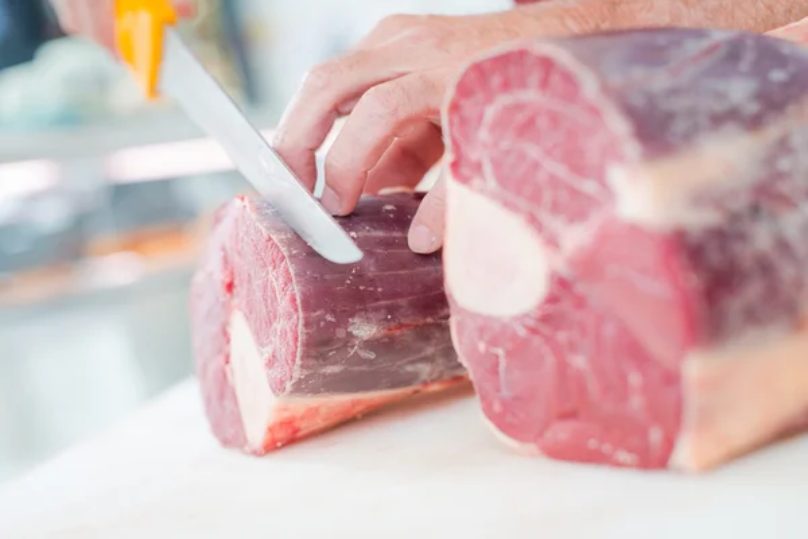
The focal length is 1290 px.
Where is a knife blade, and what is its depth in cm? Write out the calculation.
Position in the image: (249, 150)
Edge pixels: (163, 39), (349, 263)
Size in pixels = √((349 − 163)² + (263 − 39)²) = 291 px
Physical size ≈ 14.0 cm
Depth = focal length × physical size / size in pixels = 1290 × 14.0 / 291 = 62.1 cm
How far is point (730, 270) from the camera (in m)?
0.461
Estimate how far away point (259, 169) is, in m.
0.620
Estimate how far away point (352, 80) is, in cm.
64.0
